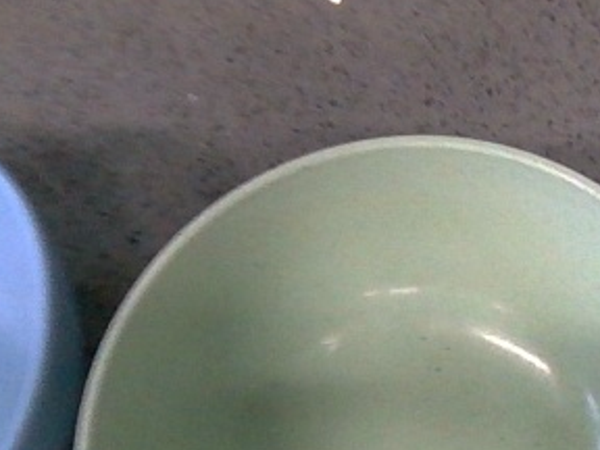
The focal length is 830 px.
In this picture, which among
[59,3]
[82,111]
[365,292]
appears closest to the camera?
[365,292]

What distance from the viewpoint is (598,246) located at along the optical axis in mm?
168

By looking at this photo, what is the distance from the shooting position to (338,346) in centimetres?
21.5

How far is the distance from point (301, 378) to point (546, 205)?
0.083m

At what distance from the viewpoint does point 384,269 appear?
0.666 feet

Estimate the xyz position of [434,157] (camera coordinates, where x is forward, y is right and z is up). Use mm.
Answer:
(180, 29, 14)

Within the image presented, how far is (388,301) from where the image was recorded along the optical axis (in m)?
0.208

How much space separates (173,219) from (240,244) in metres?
0.073

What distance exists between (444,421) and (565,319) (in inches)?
1.66

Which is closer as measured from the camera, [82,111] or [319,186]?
[319,186]

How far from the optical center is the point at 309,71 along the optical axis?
27.1cm

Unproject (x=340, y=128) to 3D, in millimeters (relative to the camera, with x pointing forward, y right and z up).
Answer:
(258, 13, 29)

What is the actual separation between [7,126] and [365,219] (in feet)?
0.501

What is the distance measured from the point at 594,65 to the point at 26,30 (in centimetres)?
19.5

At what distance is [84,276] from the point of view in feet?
0.838

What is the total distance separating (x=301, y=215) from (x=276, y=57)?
0.101m

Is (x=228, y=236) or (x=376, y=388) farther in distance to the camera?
(x=376, y=388)

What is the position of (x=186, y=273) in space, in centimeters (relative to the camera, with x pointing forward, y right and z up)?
(18.5, -2.5, -1.1)

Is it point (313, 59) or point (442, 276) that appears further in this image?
point (313, 59)

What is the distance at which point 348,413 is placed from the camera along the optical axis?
21.5 cm

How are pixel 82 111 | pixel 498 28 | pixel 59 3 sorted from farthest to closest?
pixel 59 3
pixel 82 111
pixel 498 28

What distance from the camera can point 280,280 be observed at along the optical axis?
0.653 feet

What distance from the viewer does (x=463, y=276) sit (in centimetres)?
20.0
